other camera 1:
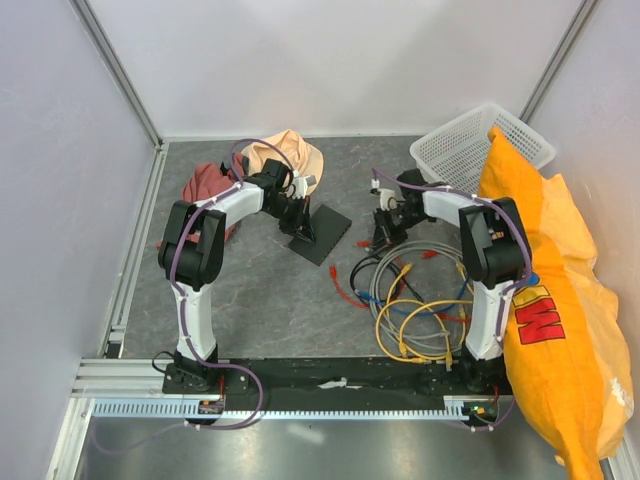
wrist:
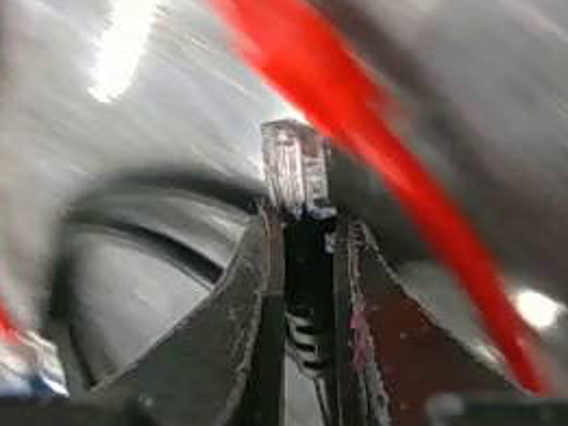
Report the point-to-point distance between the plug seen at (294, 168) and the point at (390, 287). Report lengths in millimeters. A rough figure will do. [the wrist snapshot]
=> approx. 38 millimetres
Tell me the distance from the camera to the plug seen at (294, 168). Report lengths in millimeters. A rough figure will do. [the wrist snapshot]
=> approx. 141 millimetres
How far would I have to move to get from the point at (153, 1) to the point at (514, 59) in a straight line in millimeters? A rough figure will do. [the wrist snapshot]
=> approx. 74 millimetres
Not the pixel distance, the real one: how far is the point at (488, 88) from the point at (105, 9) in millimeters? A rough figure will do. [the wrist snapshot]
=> approx. 86 millimetres
